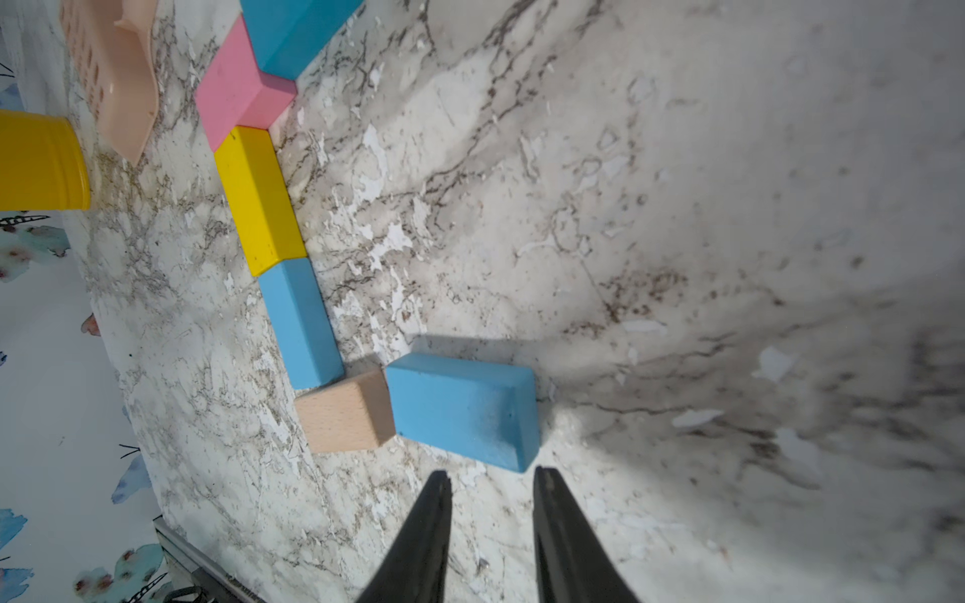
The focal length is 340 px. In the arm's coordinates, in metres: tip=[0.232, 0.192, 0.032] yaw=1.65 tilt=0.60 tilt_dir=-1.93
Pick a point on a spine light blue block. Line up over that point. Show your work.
Spine light blue block: at (464, 405)
Where the gripper would land: (510, 463)
Gap right in the image ≈ -0.018 m
Gap up in the image ≈ 0.013 m
Image right, in the arm's axes = (cos(yaw), sin(yaw)) = (cos(1.65), sin(1.65)) = (-0.079, 0.997)
Image up, in the arm's axes = (-sin(yaw), cos(yaw)) = (-0.997, -0.079)
Move = gap right × image right + gap up × image up = -0.018 × (-0.079, 0.997) + 0.013 × (-0.997, -0.079) = (-0.012, -0.019) m
Goal = tip + move = (0.232, 0.192) + (-0.012, -0.019) = (0.220, 0.173) m
Distance to move = √((-0.012)² + (-0.019)²) = 0.022 m
Lined up already (within 0.02 m)? 0.022 ≥ 0.02, so no
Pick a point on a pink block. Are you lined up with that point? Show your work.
Pink block: at (239, 97)
Where the gripper would land: (510, 463)
Gap right in the image ≈ -0.133 m
Gap up in the image ≈ 0.118 m
Image right, in the arm's axes = (cos(yaw), sin(yaw)) = (cos(1.65), sin(1.65)) = (-0.079, 0.997)
Image up, in the arm's axes = (-sin(yaw), cos(yaw)) = (-0.997, -0.079)
Move = gap right × image right + gap up × image up = -0.133 × (-0.079, 0.997) + 0.118 × (-0.997, -0.079) = (-0.107, -0.142) m
Goal = tip + move = (0.232, 0.192) + (-0.107, -0.142) = (0.125, 0.050) m
Distance to move = √((-0.107)² + (-0.142)²) = 0.178 m
Lined up (within 0.02 m)? 0.178 ≥ 0.02, so no
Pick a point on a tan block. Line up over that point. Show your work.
Tan block: at (343, 413)
Where the gripper would land: (510, 463)
Gap right in the image ≈ -0.086 m
Gap up in the image ≈ -0.010 m, after correcting for the viewing angle (in raw pixels, the point is above the landing spot)
Image right, in the arm's axes = (cos(yaw), sin(yaw)) = (cos(1.65), sin(1.65)) = (-0.079, 0.997)
Image up, in the arm's axes = (-sin(yaw), cos(yaw)) = (-0.997, -0.079)
Move = gap right × image right + gap up × image up = -0.086 × (-0.079, 0.997) + (-0.010) × (-0.997, -0.079) = (0.017, -0.085) m
Goal = tip + move = (0.232, 0.192) + (0.017, -0.085) = (0.249, 0.107) m
Distance to move = √(0.017² + (-0.085)²) = 0.087 m
Lined up already (within 0.02 m)? 0.087 ≥ 0.02, so no
